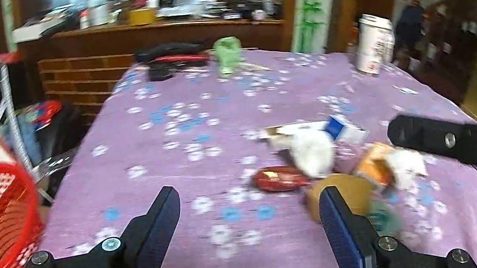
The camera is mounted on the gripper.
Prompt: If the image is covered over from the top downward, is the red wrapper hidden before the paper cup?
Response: no

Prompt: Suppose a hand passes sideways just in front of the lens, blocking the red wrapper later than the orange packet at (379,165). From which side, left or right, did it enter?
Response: right

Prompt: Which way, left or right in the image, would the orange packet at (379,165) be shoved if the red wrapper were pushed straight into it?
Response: right

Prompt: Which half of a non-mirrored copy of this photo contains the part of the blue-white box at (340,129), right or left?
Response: right

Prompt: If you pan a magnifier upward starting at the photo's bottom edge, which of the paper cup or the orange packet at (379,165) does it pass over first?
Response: the orange packet

